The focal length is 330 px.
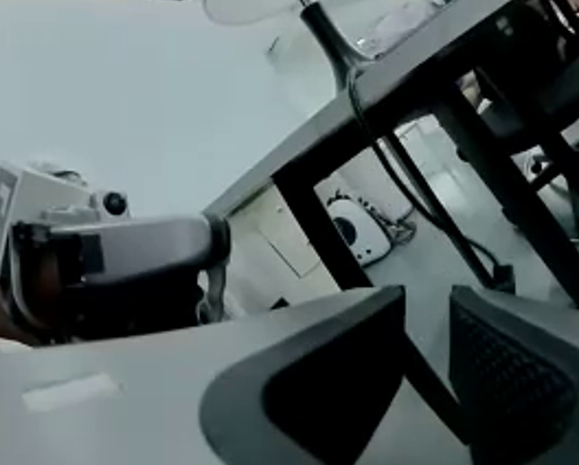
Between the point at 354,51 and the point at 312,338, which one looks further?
the point at 354,51

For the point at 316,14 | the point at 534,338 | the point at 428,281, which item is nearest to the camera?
the point at 534,338

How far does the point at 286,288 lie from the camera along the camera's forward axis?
188.5cm

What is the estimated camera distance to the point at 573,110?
0.575 meters

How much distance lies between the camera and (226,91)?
2.266m

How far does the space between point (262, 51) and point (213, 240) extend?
8.749 ft

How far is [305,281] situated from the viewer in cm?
186.1

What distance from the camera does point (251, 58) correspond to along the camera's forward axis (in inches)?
94.09

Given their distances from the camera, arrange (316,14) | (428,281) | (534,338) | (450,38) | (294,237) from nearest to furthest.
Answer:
1. (534,338)
2. (450,38)
3. (316,14)
4. (428,281)
5. (294,237)

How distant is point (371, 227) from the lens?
6.204ft

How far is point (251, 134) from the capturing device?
7.377 feet

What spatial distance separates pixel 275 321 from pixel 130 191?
2.102 meters

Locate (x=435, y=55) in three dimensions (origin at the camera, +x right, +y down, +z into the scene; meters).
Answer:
(0.074, -0.094, 0.150)

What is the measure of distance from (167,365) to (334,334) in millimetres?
38

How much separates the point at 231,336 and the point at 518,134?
95.2 cm

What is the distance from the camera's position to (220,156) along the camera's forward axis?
7.070 ft

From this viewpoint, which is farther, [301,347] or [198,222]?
[198,222]

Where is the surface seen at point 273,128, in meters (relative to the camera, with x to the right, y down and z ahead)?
(-0.138, -0.698, 2.313)

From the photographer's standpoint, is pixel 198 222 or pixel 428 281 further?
pixel 428 281

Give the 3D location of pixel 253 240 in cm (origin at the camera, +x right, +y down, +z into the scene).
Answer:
(-18.7, 4.1, 187.3)

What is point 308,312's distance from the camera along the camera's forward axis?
3.92 inches

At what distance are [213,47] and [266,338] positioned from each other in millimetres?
2634

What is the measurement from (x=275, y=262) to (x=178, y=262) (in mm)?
1712
